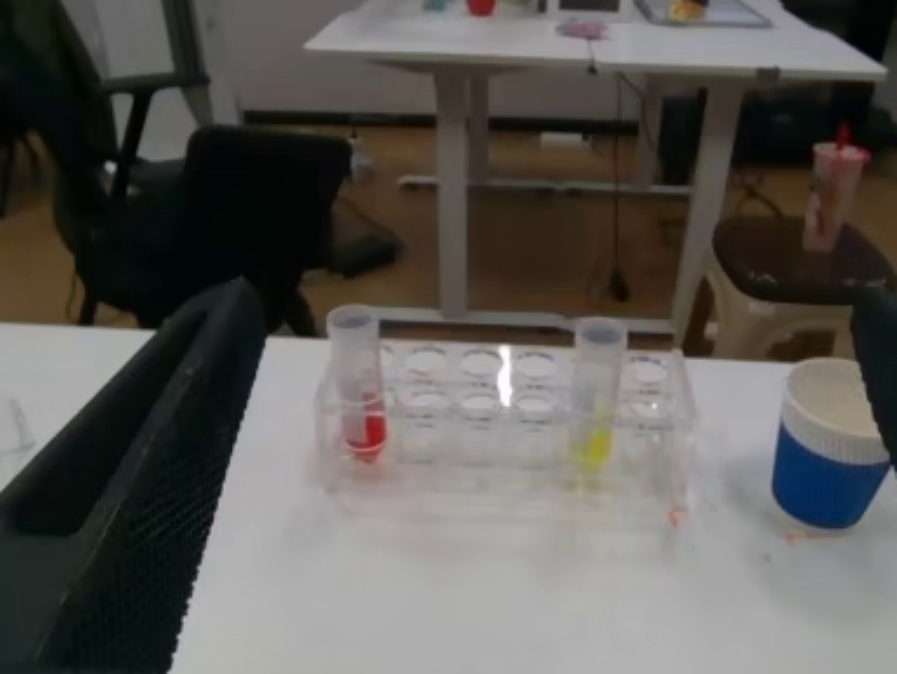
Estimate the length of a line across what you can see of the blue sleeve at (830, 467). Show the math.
Actual span ≈ 10.7 cm
Endpoints: (822, 529), (845, 359)
Span in pixels = √((845 − 822)² + (529 − 359)²) = 172 px
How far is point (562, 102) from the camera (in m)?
3.31
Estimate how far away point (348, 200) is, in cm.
267.7
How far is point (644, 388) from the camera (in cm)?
50.2
